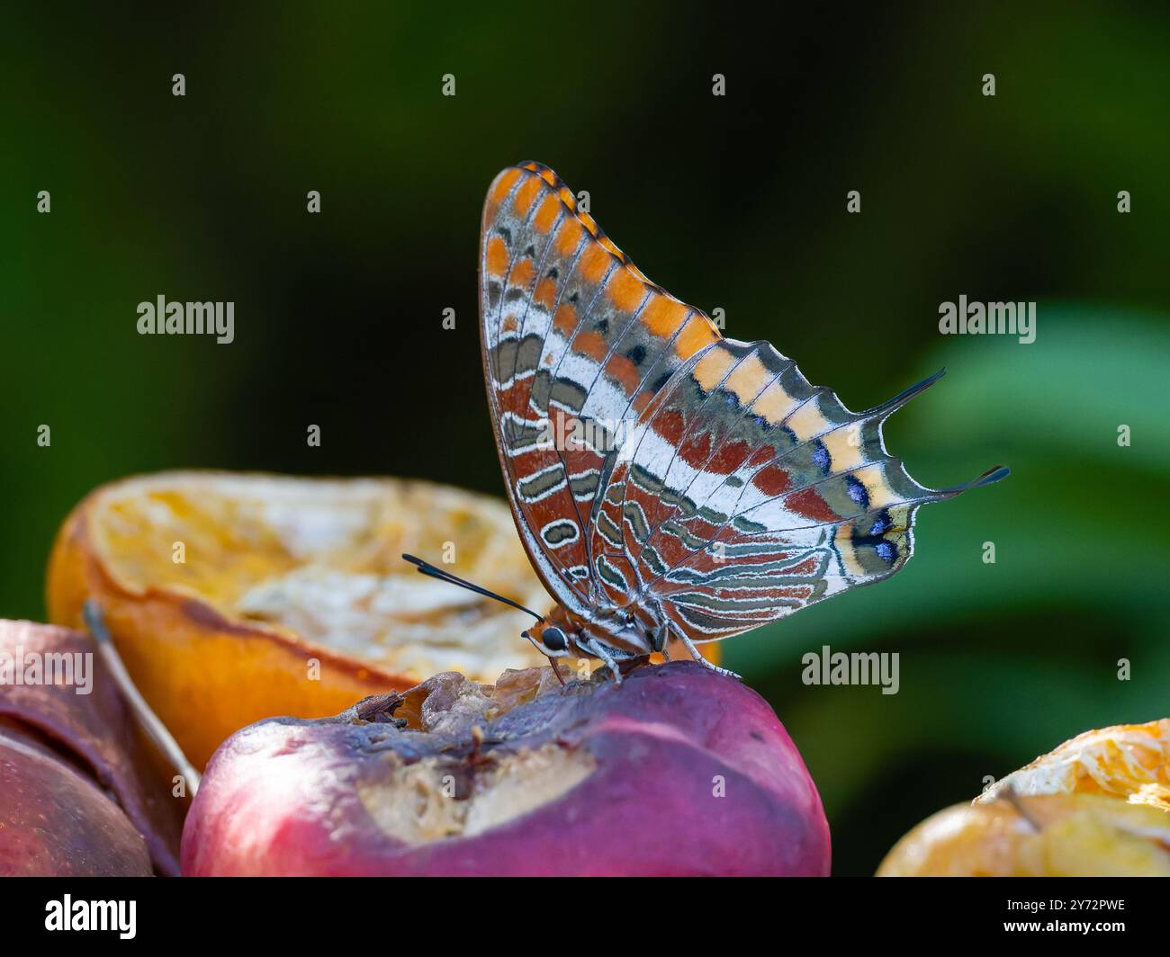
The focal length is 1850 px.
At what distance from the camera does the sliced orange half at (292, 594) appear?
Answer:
It's roughly 0.227 meters from the lens.
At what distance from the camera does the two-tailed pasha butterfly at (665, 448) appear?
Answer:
It's roughly 0.178 meters from the lens.
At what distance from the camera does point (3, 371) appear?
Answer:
It's roughly 0.338 meters from the lens.
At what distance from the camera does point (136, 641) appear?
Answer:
It's roughly 0.202 meters from the lens.
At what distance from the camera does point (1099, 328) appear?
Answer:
It's roughly 0.281 meters from the lens.
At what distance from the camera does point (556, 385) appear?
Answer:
It's roughly 0.179 meters from the lens.
